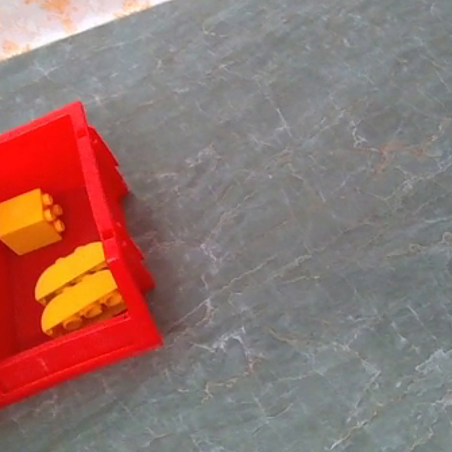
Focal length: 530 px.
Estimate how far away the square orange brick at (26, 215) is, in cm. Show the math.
Physical size ≈ 4.4 cm
Opposite edges: (19, 196), (39, 249)
Apparent size = √((39 − 19)² + (249 − 196)²) = 57 px
Depth = focal length × physical size ÷ apparent size = 530 × 4.4 ÷ 57 = 40.9 cm
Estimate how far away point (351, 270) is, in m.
0.353
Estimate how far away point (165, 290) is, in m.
0.380
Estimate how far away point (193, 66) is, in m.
0.488
